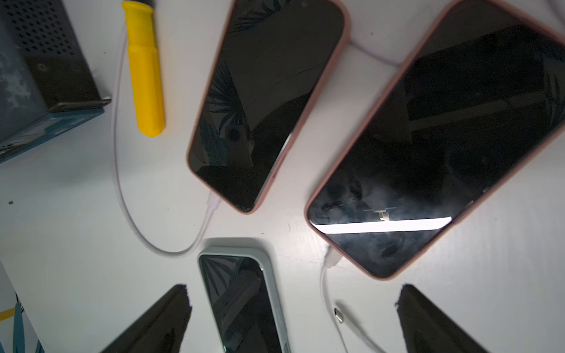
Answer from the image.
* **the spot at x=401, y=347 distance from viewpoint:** 18 cm.
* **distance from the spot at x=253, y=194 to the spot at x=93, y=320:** 37 cm.
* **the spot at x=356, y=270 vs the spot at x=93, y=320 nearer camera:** The spot at x=356, y=270.
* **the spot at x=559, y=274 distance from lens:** 12 cm.
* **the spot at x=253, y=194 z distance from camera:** 18 cm.
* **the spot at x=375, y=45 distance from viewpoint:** 13 cm.
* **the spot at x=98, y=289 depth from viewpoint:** 33 cm.
